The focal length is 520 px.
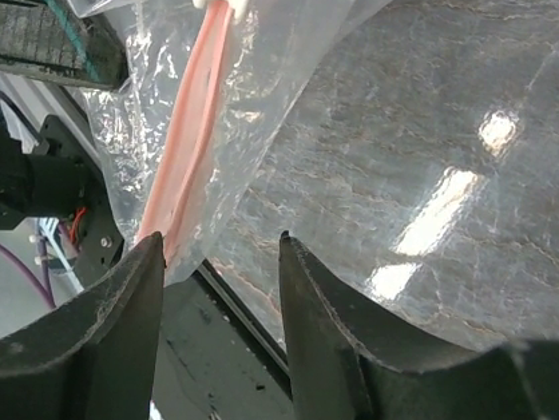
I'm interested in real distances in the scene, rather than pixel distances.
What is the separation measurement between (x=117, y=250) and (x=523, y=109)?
352mm

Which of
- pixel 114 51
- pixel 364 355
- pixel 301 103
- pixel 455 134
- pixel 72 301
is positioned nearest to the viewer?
pixel 364 355

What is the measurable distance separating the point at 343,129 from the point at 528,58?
0.114 metres

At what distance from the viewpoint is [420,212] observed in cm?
31.7

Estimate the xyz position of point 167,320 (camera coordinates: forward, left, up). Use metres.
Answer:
(0.443, 0.095, -0.093)

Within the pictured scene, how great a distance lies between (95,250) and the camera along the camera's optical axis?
1.634 feet

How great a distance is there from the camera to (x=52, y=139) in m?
0.551

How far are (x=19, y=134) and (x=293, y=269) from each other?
0.595 m

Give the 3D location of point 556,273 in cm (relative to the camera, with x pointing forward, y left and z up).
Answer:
(27.5, -13.7, -3.1)

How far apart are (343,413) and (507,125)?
10.07 inches

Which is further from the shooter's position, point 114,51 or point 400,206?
point 400,206

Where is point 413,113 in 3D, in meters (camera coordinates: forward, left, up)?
(0.319, -0.080, 0.058)

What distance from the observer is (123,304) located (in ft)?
0.306

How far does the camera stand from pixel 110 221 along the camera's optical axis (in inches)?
19.05

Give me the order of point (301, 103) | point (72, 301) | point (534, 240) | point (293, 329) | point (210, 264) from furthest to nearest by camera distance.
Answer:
point (210, 264), point (301, 103), point (534, 240), point (293, 329), point (72, 301)

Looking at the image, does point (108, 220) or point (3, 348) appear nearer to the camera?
point (3, 348)

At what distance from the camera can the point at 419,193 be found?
12.49 inches

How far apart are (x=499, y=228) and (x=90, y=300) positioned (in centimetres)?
24.7

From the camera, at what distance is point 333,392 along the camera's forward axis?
0.077 metres

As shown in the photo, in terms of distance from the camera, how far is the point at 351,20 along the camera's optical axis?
34.5cm

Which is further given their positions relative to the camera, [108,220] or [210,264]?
[108,220]

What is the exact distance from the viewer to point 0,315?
62.8cm

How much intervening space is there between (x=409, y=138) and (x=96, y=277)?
0.330 metres
